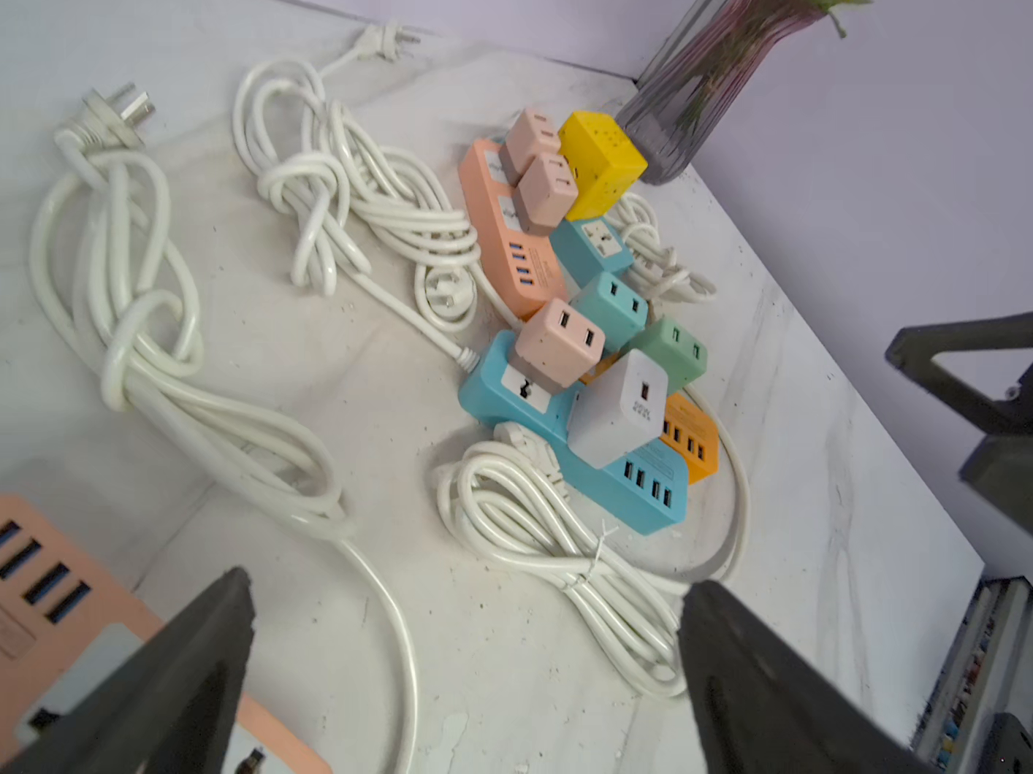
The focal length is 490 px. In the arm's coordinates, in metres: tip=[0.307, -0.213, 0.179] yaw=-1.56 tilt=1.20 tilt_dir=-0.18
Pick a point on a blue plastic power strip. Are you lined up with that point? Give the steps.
Blue plastic power strip: at (638, 486)
Spot straight below the gripper: (308, 691)
Offset right in the picture ≈ 0.177 m
Offset up in the picture ≈ 0.102 m
Picture right, in the arm's axes = (cos(yaw), sin(yaw)) = (cos(-1.56), sin(-1.56)) = (0.011, -1.000)
Picture up, in the arm's axes = (-sin(yaw), cos(yaw)) = (1.000, 0.011)
Move = offset right × picture right + offset up × picture up = 0.177 × (0.011, -1.000) + 0.102 × (1.000, 0.011) = (0.104, -0.176) m
New position = tip + move = (0.307, -0.213) + (0.104, -0.176) = (0.411, -0.389) m
Distance to move = √(0.104² + (-0.176)²) = 0.204 m
Lined up (within 0.02 m)? 0.204 ≥ 0.02, so no
